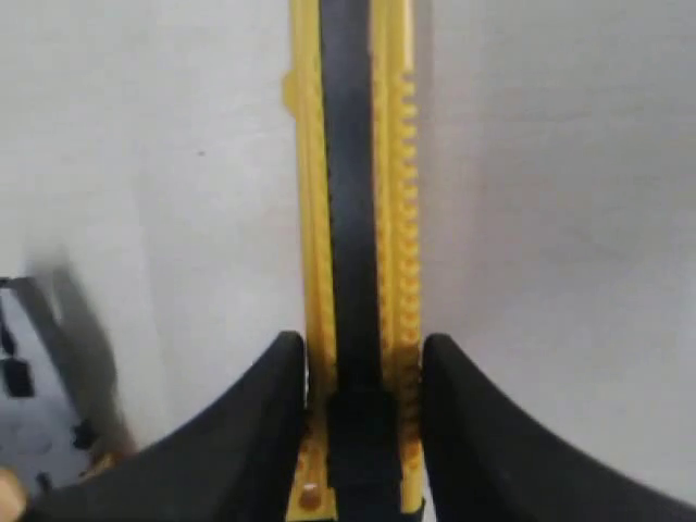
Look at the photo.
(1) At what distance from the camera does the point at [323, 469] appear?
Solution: 11.1 centimeters
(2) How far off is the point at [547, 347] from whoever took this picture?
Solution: 14.4 centimeters
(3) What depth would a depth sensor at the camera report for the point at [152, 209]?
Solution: 13.6 centimeters
